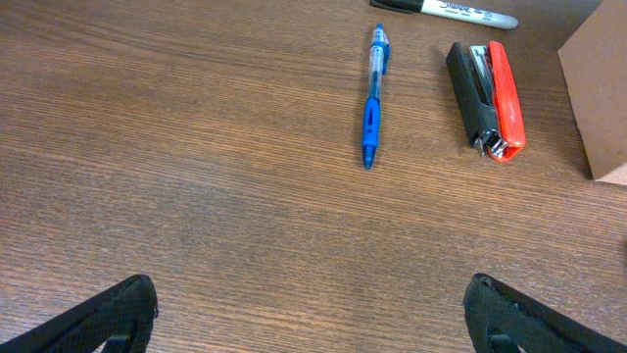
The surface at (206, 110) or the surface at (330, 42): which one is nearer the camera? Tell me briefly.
The surface at (206, 110), I think.
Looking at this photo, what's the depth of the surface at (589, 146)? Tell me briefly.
About 225 mm from the camera.
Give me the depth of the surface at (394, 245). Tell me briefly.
I'd say 193 mm.
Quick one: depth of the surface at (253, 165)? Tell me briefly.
Close to 214 mm.
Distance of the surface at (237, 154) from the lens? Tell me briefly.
That's 217 mm.
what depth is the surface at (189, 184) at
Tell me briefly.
Maybe 205 mm.
